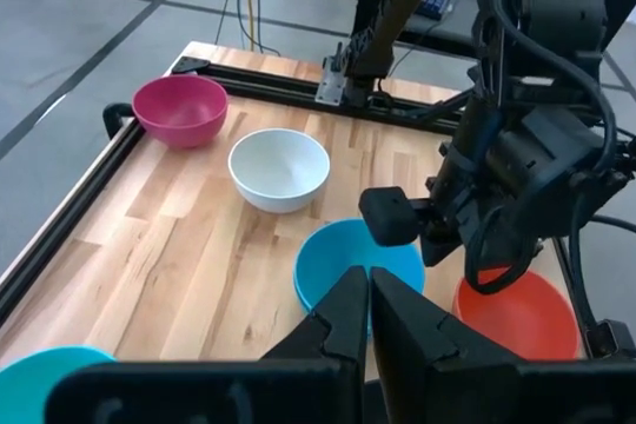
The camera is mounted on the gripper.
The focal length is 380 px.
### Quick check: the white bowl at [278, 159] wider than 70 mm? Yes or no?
yes

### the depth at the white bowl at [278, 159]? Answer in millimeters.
624 mm

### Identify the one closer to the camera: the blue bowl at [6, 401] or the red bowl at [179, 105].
the blue bowl

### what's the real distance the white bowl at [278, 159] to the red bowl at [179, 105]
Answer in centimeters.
22.4 cm

